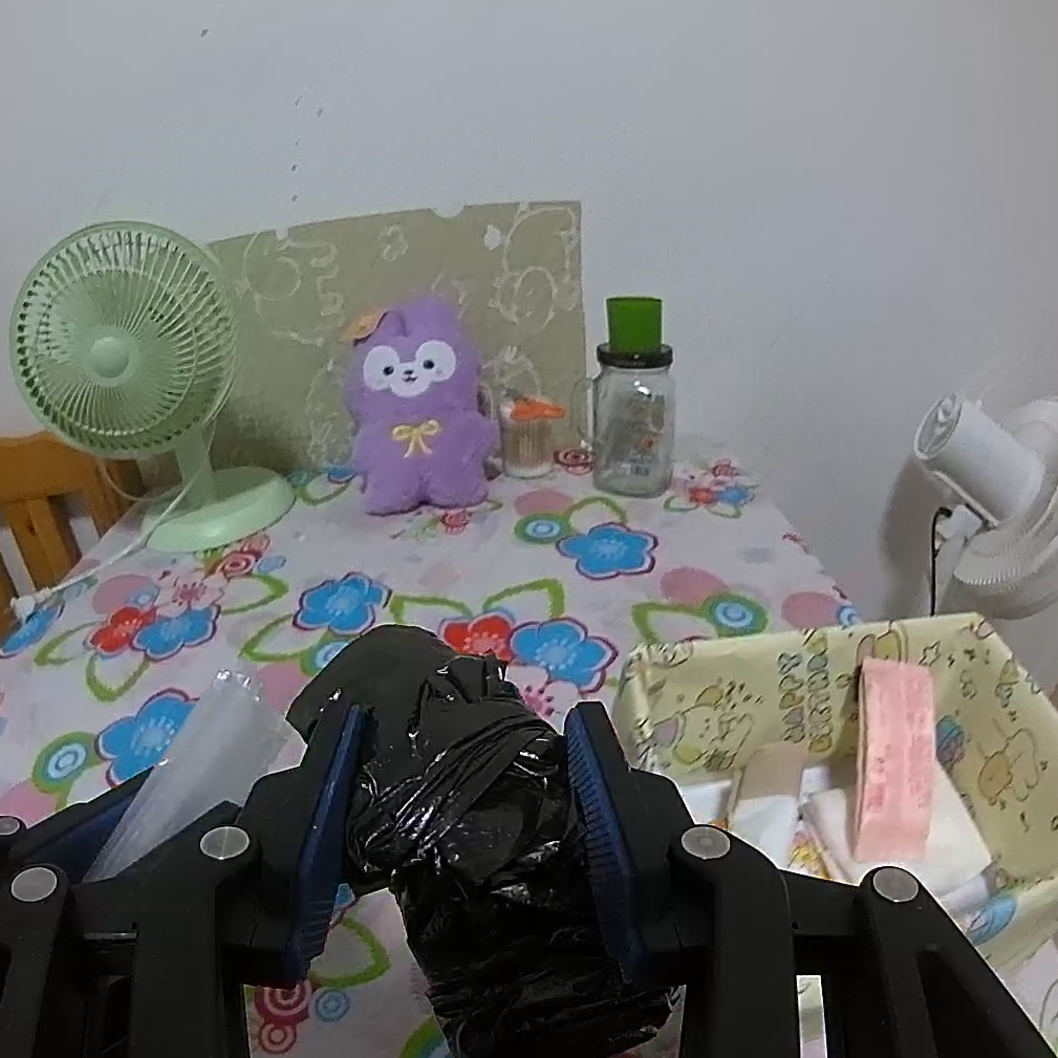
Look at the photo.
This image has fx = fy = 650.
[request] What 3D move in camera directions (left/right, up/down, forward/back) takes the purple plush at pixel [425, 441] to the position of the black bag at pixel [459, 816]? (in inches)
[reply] 1.4 in to the right / 5.9 in down / 19.5 in back
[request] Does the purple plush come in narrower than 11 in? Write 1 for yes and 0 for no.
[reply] 1
